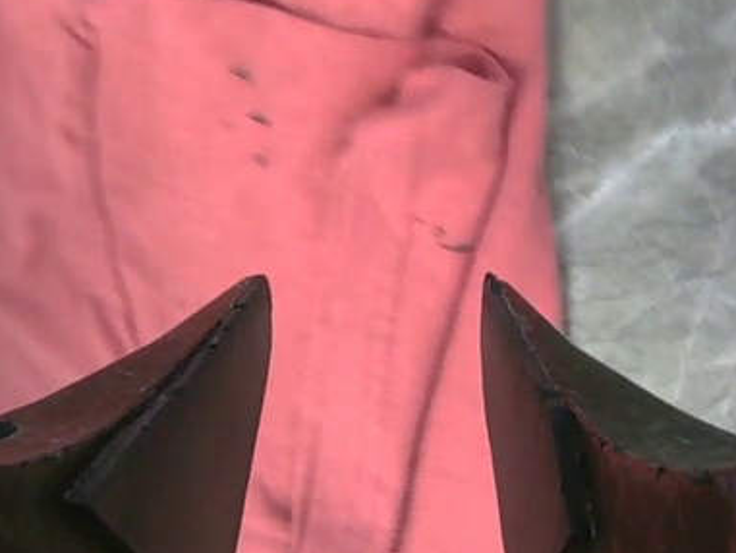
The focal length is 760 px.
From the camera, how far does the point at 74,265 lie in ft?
0.915

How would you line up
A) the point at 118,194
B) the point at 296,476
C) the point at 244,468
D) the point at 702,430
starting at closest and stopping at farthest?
the point at 702,430, the point at 244,468, the point at 118,194, the point at 296,476

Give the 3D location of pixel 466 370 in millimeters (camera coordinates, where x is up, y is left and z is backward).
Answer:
(-29, -31, -244)

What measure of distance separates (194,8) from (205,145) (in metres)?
0.044

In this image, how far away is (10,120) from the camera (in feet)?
0.852

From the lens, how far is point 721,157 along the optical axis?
0.655 feet

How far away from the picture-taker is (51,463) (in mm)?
64

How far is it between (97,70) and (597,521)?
224 millimetres

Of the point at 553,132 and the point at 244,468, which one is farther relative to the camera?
the point at 553,132

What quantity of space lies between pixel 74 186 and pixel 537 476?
22.1cm

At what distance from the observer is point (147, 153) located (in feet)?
0.821

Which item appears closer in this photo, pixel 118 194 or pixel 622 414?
pixel 622 414

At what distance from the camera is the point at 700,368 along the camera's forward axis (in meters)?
0.226

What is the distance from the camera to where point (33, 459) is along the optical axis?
65 mm

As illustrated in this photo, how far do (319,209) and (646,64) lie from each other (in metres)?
0.105

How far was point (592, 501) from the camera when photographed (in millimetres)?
63

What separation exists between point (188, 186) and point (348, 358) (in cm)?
7.8

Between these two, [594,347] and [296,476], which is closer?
[594,347]

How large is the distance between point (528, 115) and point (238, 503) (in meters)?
0.126

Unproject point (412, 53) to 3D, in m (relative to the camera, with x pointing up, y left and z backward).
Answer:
(0.060, -0.012, -0.199)

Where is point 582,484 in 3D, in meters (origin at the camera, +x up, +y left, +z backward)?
(-0.018, -0.019, -0.067)

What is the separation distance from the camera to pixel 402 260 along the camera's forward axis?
0.760 feet

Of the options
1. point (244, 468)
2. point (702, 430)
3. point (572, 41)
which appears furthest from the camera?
point (572, 41)
